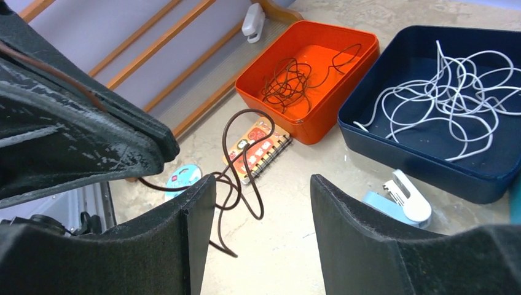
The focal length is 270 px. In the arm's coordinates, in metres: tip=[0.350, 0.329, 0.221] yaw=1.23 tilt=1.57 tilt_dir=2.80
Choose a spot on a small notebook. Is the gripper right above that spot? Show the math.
Small notebook: at (266, 150)
Where the gripper would land: (345, 269)
Error right in the picture ≈ -0.085 m
Error up in the picture ≈ 0.183 m
Picture right, in the arm's axes = (cos(yaw), sin(yaw)) = (cos(1.23), sin(1.23)) = (0.334, 0.942)
Picture up, in the arm's axes = (-sin(yaw), cos(yaw)) = (-0.942, 0.334)
Move = error right * picture right + error up * picture up = -0.085 * (0.334, 0.942) + 0.183 * (-0.942, 0.334) = (-0.201, -0.019) m
Goal = tip + move = (0.350, 0.329) + (-0.201, -0.019) = (0.149, 0.310) m
Distance to move = sqrt((-0.201)^2 + (-0.019)^2) = 0.202 m
Lined up (within 0.02 m)? 0.202 >= 0.02, so no
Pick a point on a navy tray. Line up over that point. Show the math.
Navy tray: at (476, 177)
Where the gripper would land: (345, 269)
Error right in the picture ≈ 0.140 m
Error up in the picture ≈ 0.049 m
Picture right, in the arm's axes = (cos(yaw), sin(yaw)) = (cos(1.23), sin(1.23)) = (0.334, 0.942)
Picture up, in the arm's axes = (-sin(yaw), cos(yaw)) = (-0.942, 0.334)
Move = error right * picture right + error up * picture up = 0.140 * (0.334, 0.942) + 0.049 * (-0.942, 0.334) = (0.001, 0.148) m
Goal = tip + move = (0.350, 0.329) + (0.001, 0.148) = (0.351, 0.477) m
Distance to move = sqrt(0.001^2 + 0.148^2) = 0.148 m
Already lined up (within 0.02 m)? 0.148 >= 0.02, so no
